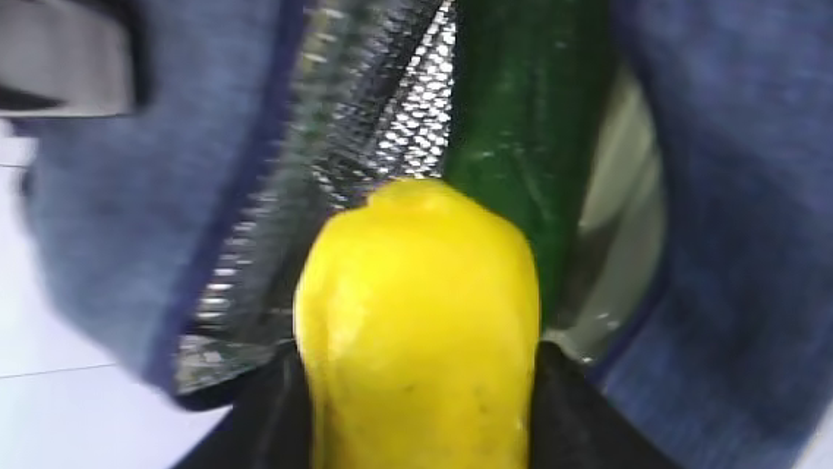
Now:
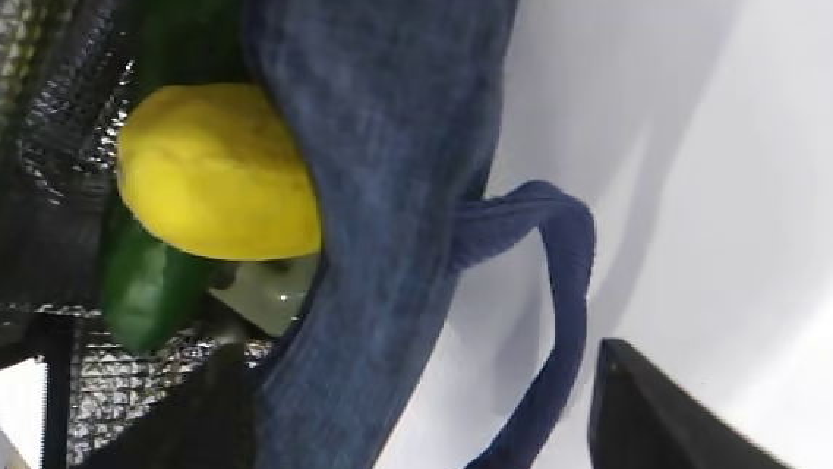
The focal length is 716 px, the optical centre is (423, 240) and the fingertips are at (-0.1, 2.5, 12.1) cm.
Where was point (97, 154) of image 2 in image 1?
[376, 158]
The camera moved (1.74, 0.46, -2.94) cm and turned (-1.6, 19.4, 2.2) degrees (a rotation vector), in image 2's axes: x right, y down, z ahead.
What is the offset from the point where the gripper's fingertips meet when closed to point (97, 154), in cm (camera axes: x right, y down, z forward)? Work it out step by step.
Same point in image 1: (376, 158)
Lens distortion: too large to triangulate
Estimated depth ≈ 31.2 cm
Right of the camera = (x − centre x) × depth / focal length = (97 − 423) × 31.2 / 716 = -14.2 cm
Down from the camera = (y − centre y) × depth / focal length = (154 − 240) × 31.2 / 716 = -3.7 cm
Offset = (right, down, depth) − fingertips = (-14.2, -3.7, 31.2) − (-0.1, 2.5, 12.1) = (-14.1, -6.2, 19.1) cm
Between the fingers? no
